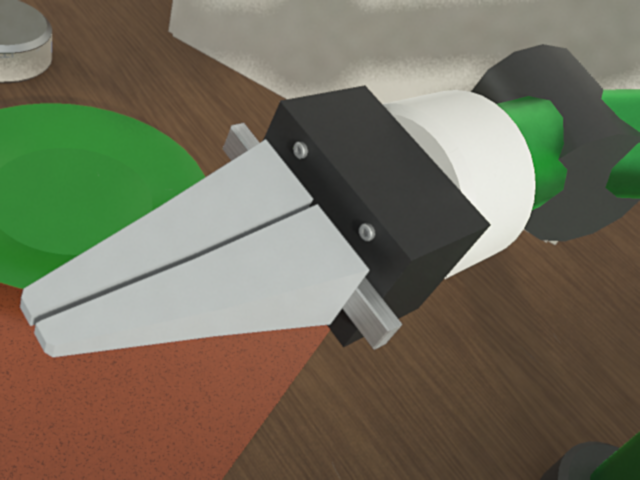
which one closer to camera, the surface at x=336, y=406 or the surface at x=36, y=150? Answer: the surface at x=336, y=406
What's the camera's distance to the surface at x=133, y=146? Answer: 520 millimetres
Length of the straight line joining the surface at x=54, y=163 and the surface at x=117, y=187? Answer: 49 millimetres
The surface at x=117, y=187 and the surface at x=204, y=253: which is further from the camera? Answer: the surface at x=117, y=187
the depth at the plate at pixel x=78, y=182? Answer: 485 millimetres
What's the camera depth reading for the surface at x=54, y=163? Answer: 491 millimetres
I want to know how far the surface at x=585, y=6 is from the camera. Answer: 491 millimetres
